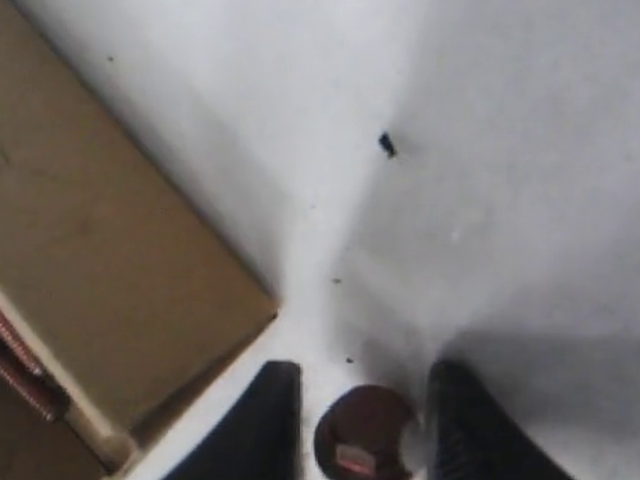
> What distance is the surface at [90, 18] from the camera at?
14.1 centimetres
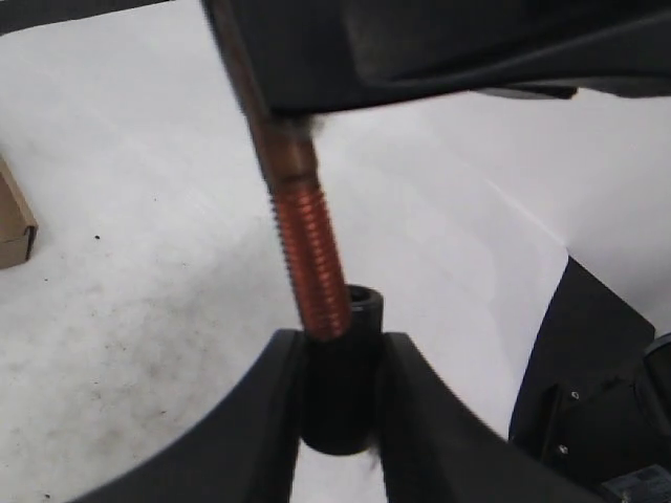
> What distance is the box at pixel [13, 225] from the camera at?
35.6 centimetres
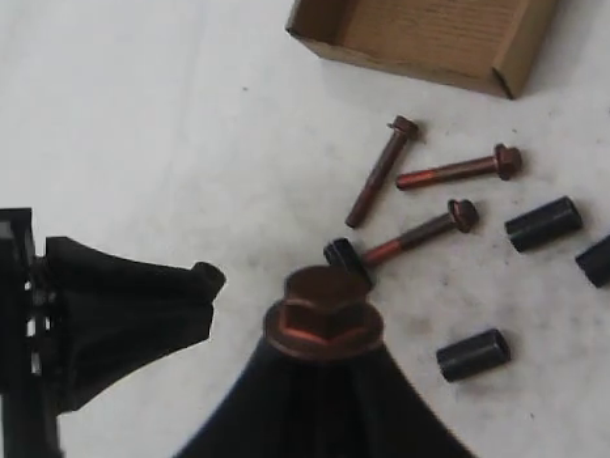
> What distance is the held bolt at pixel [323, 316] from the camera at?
10.2 centimetres
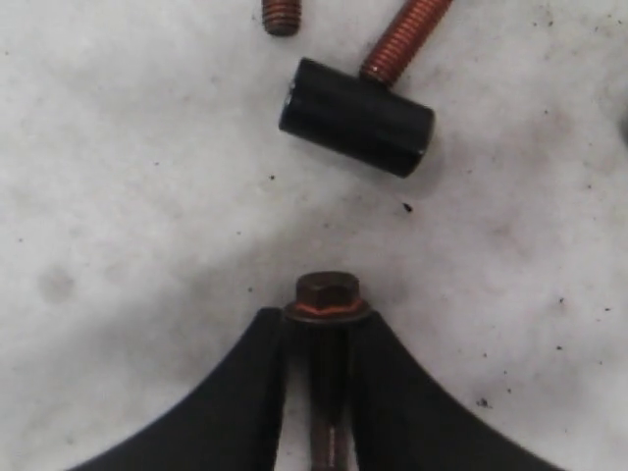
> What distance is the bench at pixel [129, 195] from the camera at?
11.5 centimetres
